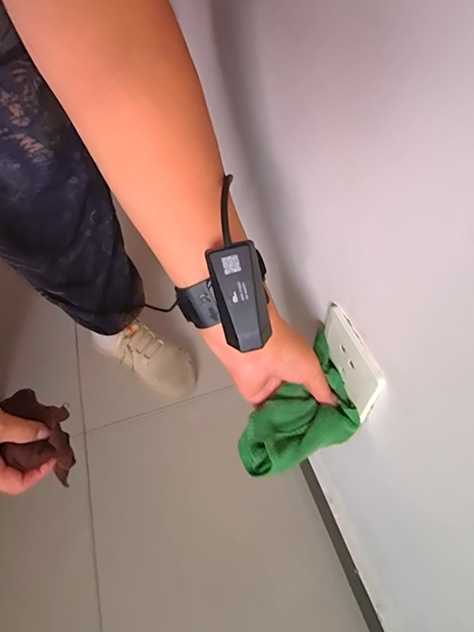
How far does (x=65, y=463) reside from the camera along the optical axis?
379mm

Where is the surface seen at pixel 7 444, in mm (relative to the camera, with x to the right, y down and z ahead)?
(-208, 116, 351)

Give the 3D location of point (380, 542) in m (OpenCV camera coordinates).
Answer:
(0.173, 0.274, 0.469)

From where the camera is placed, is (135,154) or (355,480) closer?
(135,154)

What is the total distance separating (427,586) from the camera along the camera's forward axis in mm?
436

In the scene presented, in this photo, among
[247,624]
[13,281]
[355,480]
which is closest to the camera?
[355,480]

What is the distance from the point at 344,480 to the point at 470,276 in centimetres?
29.9

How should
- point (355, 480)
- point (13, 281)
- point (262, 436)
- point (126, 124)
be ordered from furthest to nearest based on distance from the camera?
point (13, 281) > point (355, 480) > point (262, 436) > point (126, 124)

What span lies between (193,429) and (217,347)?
1.940 feet

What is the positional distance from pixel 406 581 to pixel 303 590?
33.5cm

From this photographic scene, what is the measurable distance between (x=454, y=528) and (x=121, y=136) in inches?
20.48

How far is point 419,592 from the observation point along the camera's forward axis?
436 millimetres

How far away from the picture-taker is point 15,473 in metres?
0.35

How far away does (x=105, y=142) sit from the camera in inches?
9.87

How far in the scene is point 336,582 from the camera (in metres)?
0.72

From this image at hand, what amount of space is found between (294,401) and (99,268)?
1.227ft

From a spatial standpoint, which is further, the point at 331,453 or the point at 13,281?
the point at 13,281

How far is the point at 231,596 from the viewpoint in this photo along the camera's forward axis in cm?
67.4

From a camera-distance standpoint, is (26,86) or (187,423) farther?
(187,423)

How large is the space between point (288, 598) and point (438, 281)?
620mm

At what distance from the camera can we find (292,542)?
2.477ft

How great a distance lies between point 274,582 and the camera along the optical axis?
70.6 cm

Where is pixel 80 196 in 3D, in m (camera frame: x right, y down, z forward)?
(-0.198, -0.150, 0.490)
